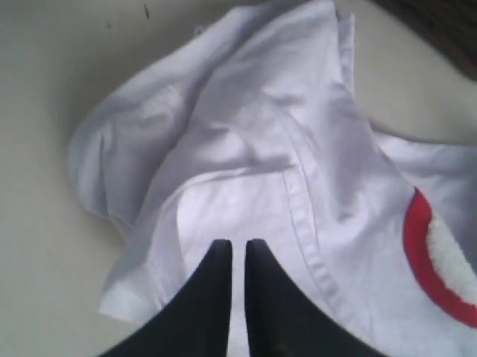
The distance separating the stitched hem near (305,224) from the fingertips is 8.9 cm.
